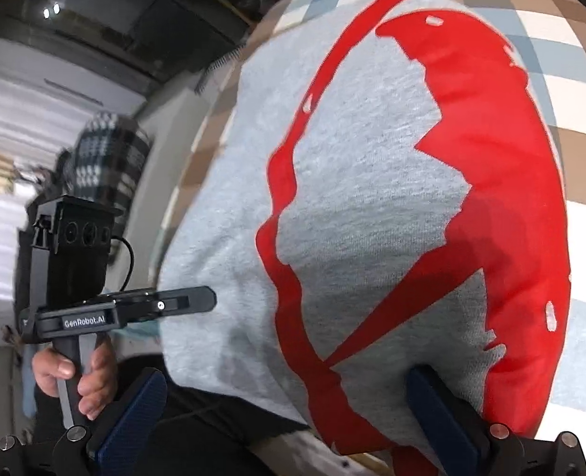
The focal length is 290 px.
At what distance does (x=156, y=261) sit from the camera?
0.409m

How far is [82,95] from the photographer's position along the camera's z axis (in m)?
1.902

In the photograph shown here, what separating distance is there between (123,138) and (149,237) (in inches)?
6.27

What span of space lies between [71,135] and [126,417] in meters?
3.068

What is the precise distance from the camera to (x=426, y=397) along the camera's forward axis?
8.7 centimetres

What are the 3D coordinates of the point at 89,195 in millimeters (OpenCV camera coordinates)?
(-295, -76, 351)

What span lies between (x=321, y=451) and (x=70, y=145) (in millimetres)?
3072

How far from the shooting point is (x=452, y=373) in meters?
0.092

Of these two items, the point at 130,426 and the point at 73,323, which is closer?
the point at 130,426

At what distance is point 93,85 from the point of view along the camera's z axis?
1.855m

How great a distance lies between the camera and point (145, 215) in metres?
0.401

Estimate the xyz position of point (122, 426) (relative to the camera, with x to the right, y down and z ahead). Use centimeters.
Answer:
(-5.7, 5.9, 6.9)

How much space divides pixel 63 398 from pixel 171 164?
0.359 m

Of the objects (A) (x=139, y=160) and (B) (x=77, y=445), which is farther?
(A) (x=139, y=160)

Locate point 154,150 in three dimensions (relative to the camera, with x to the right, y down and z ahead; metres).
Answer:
(-0.220, -0.149, 0.421)

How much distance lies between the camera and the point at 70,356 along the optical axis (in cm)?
15.9

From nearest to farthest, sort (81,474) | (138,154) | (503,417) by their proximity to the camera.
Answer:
(81,474) → (503,417) → (138,154)

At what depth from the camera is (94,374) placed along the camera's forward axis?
0.168 meters

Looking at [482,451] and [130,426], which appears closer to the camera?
[482,451]

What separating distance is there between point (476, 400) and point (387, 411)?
4.4 cm

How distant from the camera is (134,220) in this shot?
1.288ft

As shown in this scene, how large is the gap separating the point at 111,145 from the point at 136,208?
0.107 metres

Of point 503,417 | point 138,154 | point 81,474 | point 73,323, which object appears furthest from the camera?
point 138,154
